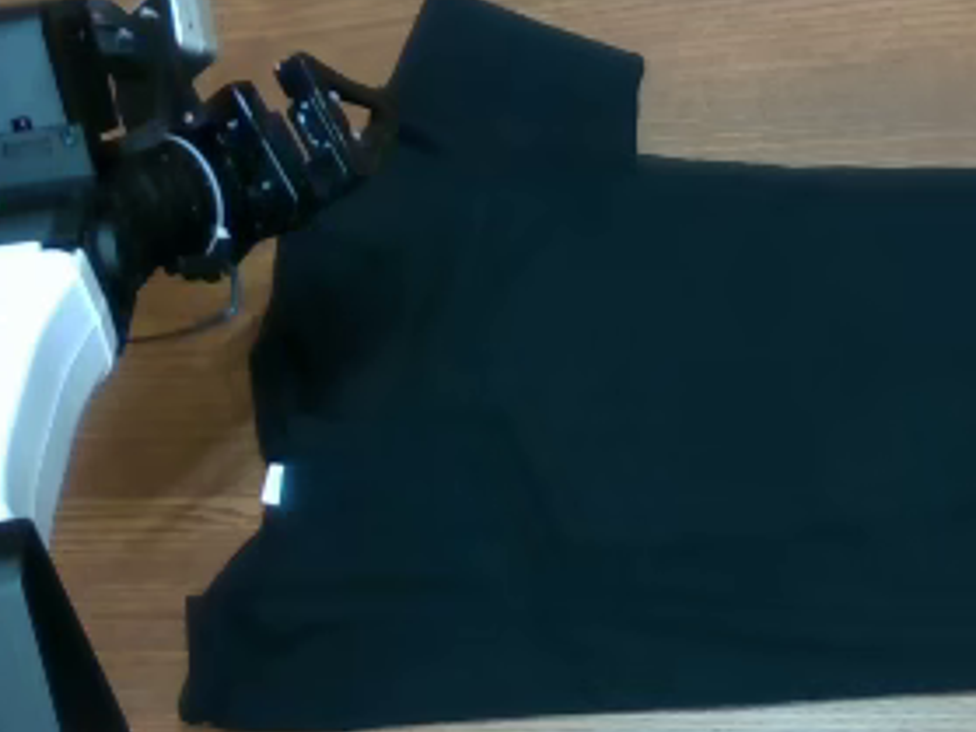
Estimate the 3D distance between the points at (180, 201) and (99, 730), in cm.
32.0
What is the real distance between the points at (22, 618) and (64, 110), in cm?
29.6
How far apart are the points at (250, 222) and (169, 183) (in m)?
0.05
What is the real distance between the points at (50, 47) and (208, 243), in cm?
13.0
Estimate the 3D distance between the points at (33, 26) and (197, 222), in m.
0.12
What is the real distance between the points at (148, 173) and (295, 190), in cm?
6.9
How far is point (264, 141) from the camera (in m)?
0.77
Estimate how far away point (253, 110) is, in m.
0.77
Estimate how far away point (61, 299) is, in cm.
60.6
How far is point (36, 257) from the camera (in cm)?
61.4
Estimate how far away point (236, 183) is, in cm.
77.9
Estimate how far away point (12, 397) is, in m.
0.55
